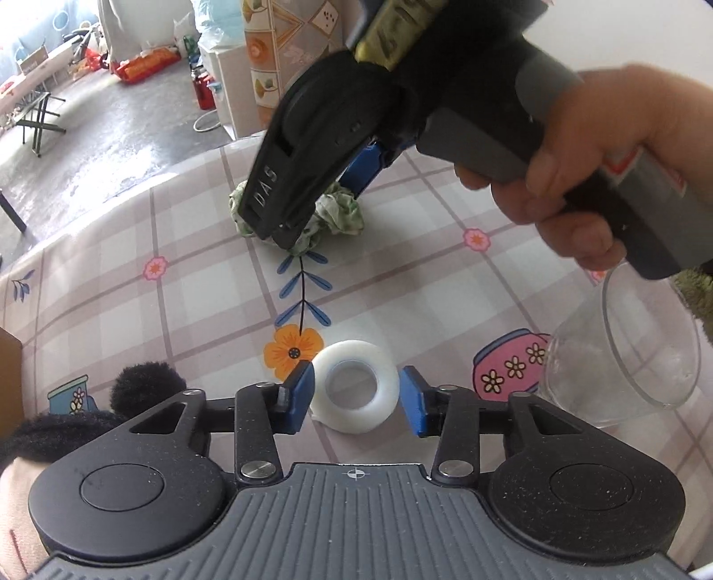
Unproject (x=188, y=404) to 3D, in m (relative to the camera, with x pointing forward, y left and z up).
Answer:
(0.082, 0.048, -0.031)

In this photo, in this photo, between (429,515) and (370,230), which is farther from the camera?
(370,230)

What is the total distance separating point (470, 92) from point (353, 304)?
136 millimetres

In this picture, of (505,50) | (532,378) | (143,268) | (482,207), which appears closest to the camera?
(505,50)

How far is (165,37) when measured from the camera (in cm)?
131.4

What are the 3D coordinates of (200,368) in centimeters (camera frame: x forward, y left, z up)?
(17.4, 9.0, -4.3)

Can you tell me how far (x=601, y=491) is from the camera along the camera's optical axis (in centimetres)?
4.4

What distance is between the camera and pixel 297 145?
0.089 m

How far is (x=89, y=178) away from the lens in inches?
35.16

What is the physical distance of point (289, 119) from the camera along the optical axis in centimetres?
8.4

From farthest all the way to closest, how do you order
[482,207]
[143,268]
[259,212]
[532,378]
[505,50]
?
[482,207] > [143,268] > [532,378] > [259,212] > [505,50]

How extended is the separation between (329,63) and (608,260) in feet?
0.358

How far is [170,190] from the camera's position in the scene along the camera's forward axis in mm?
237

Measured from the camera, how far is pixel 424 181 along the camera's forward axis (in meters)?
0.241

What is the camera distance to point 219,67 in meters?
0.627

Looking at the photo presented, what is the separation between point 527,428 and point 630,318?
10.5cm

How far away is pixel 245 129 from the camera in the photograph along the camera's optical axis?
2.634ft

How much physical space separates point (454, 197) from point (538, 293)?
0.093 m

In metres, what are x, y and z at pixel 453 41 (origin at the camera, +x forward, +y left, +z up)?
(0.067, -0.025, 0.067)

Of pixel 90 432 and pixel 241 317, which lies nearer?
pixel 90 432

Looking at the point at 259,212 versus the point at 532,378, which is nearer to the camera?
the point at 259,212

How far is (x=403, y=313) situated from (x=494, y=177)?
0.107 m

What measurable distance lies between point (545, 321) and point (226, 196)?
241 millimetres
